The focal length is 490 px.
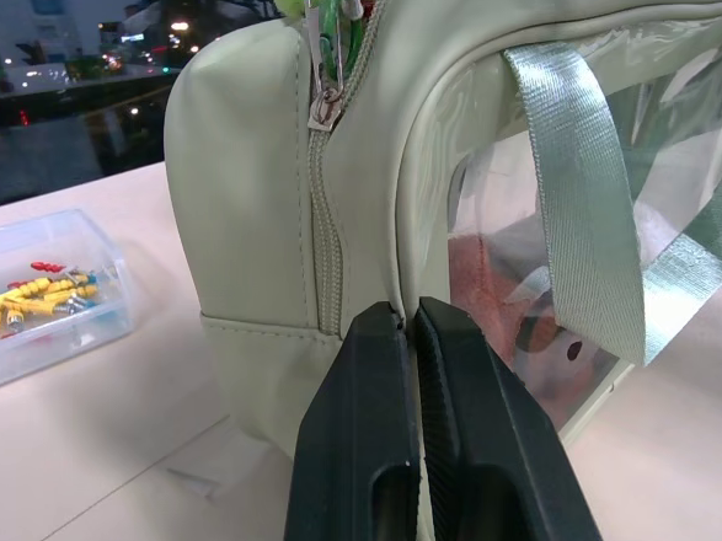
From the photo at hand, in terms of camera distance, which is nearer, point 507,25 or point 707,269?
point 507,25

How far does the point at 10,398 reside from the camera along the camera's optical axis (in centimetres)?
25.0

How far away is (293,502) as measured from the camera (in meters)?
0.057

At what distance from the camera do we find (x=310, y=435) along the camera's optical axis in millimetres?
65

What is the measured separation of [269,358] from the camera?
0.154 meters

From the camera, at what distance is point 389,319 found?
0.280 ft

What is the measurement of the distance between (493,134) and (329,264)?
5.0 centimetres

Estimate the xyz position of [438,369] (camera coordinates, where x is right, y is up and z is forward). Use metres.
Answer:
(0.011, -0.015, 0.072)

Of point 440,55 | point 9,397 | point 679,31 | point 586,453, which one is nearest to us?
point 440,55

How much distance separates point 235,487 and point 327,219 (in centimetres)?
12.8

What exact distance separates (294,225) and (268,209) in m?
0.011

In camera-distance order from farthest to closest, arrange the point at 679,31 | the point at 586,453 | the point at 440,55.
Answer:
the point at 586,453, the point at 679,31, the point at 440,55

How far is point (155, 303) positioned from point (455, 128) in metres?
0.273

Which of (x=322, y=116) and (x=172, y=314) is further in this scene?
(x=172, y=314)

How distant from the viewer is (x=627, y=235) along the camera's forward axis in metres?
0.115

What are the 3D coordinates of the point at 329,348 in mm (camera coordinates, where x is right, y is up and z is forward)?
(-9, -22, 134)

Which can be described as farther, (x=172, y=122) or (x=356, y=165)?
(x=172, y=122)

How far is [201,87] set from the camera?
0.467 ft

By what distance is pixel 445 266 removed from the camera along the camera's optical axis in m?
0.113

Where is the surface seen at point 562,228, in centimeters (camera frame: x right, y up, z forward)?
(4.7, 1.0, 11.3)

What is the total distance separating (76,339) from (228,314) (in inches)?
6.66

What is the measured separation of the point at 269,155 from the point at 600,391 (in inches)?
6.36

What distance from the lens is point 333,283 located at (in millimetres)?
125
